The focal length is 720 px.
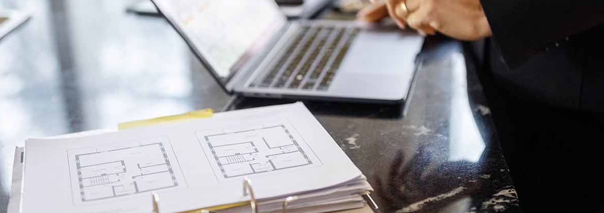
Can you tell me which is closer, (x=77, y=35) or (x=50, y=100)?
(x=50, y=100)

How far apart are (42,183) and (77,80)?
1.50 ft

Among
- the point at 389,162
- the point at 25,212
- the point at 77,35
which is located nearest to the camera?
the point at 25,212

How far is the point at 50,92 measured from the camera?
3.57 ft

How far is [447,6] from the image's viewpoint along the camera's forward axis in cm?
103

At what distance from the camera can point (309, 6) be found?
1496 millimetres

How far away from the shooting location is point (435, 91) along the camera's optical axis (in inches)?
41.0

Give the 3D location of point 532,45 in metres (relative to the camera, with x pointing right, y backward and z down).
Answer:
(0.32, -1.01, -0.09)

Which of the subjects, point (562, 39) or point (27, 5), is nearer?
point (562, 39)

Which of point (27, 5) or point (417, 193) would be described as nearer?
point (417, 193)

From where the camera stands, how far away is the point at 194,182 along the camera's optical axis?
2.28 feet

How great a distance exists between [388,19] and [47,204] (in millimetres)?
885

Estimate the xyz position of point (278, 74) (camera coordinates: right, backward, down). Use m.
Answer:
(-0.03, -1.07, -0.05)

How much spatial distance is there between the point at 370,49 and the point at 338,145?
45cm

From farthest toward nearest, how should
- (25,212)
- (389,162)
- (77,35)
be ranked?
(77,35), (389,162), (25,212)

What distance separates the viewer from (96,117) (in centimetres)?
98

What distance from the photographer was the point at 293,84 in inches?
40.9

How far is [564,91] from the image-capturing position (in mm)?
1083

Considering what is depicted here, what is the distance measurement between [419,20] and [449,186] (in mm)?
394

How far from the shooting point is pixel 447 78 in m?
1.10

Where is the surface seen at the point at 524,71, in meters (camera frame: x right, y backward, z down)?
(0.35, -1.12, -0.06)

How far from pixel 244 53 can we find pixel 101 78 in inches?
9.0

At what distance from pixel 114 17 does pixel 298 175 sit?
94 centimetres
